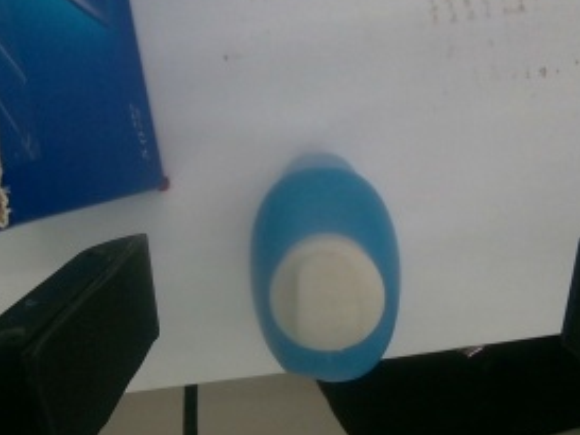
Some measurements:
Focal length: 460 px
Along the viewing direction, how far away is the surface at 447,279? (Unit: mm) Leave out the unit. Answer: 337
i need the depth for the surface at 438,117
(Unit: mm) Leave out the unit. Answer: 322
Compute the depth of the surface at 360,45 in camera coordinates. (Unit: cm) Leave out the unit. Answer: 31.7
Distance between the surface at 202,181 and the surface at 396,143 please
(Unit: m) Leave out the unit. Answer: 0.140
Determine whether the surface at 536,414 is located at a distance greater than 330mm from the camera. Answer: yes
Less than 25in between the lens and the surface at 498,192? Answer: yes
